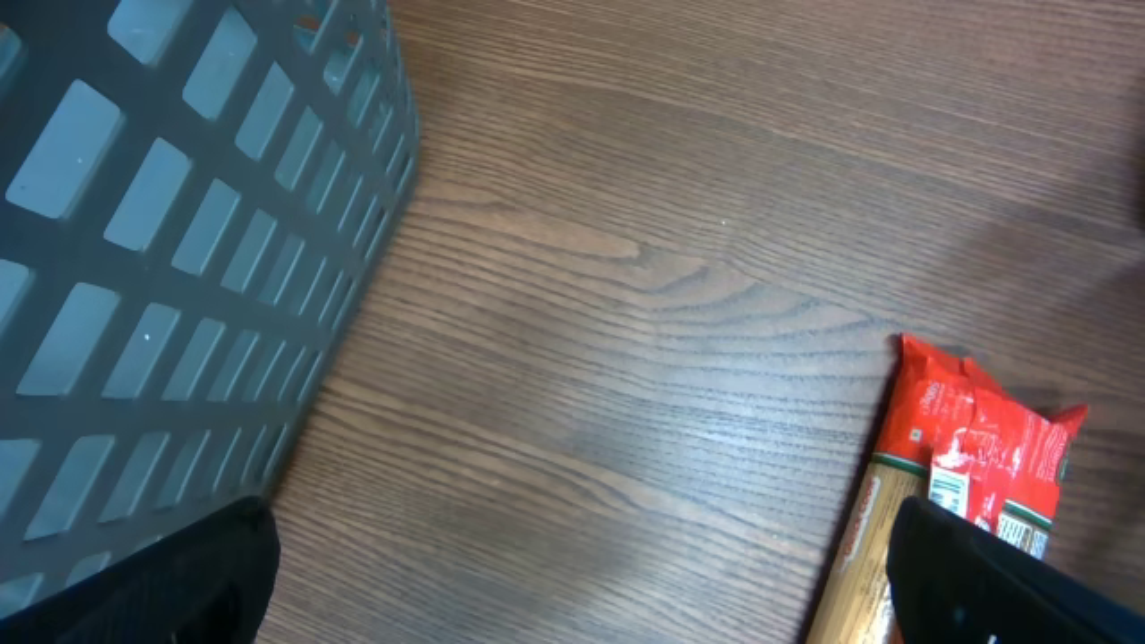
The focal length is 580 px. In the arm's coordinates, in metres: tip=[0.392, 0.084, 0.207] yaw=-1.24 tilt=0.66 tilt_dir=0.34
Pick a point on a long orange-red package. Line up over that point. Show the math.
Long orange-red package: pixel (956, 417)
Where the gripper would land: (574, 473)
Gap right in the image ~ 0.181 m
Gap up in the image ~ 0.029 m
Image right, in the arm's axes = (cos(yaw), sin(yaw)) = (cos(-1.24), sin(-1.24)) = (0.325, -0.946)
Image up, in the arm's axes = (-sin(yaw), cos(yaw)) = (0.946, 0.325)
Move = gap right * image right + gap up * image up = 0.181 * (0.325, -0.946) + 0.029 * (0.946, 0.325) = (0.086, -0.162) m
New position = tip + move = (0.392, 0.084) + (0.086, -0.162) = (0.478, -0.078) m
Distance to move = sqrt(0.086**2 + (-0.162)**2) = 0.183 m
Lined up before the move (within 0.02 m)? 0.183 >= 0.02, so no
